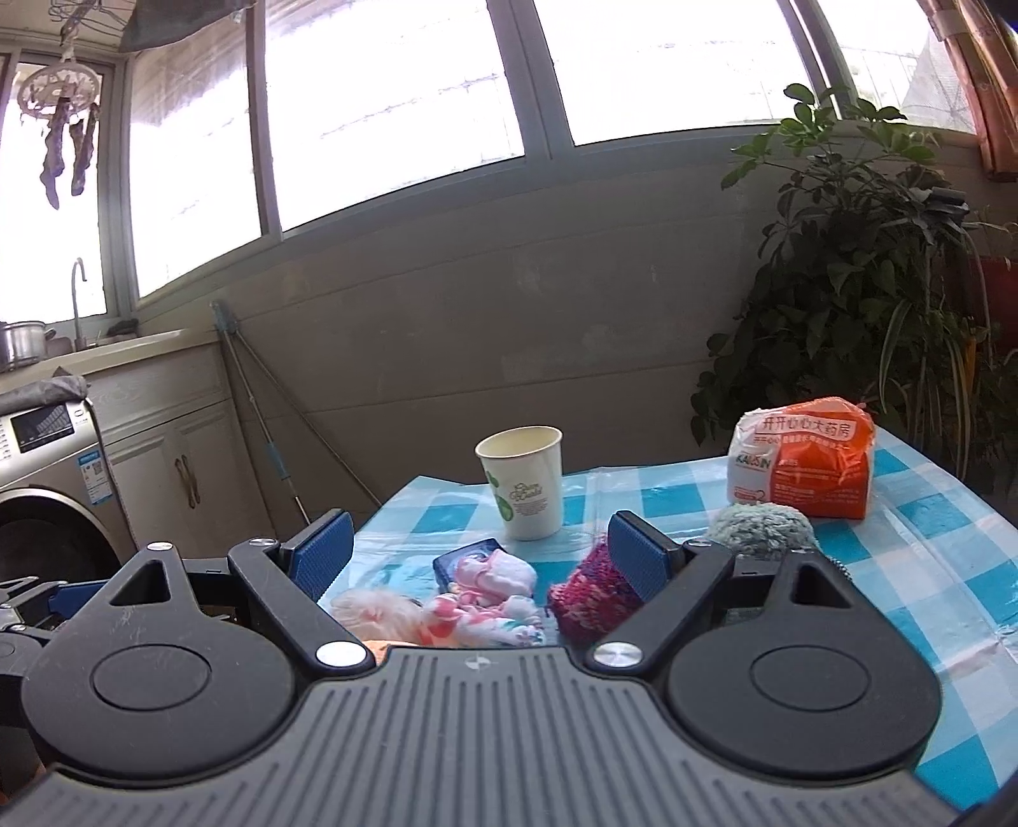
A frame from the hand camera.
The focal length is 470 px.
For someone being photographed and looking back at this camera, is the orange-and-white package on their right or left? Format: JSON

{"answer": "left"}

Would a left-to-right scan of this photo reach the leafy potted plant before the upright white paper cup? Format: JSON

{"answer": "no"}

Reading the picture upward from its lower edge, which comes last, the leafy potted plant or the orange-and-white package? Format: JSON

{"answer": "the leafy potted plant"}

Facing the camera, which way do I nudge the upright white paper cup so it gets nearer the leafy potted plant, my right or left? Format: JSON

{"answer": "left"}

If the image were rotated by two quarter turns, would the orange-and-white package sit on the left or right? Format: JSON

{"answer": "left"}

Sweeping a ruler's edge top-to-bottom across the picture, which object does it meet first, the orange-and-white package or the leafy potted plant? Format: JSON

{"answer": "the leafy potted plant"}

